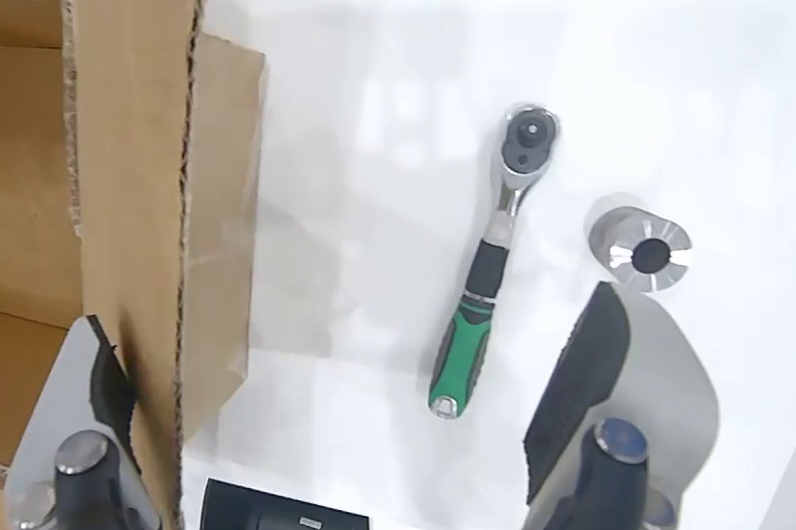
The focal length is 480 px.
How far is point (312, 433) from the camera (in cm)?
37.3
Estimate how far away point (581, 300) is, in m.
0.300
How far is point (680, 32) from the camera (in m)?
0.249
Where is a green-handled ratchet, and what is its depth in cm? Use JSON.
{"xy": [528, 138], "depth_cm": 26.5}
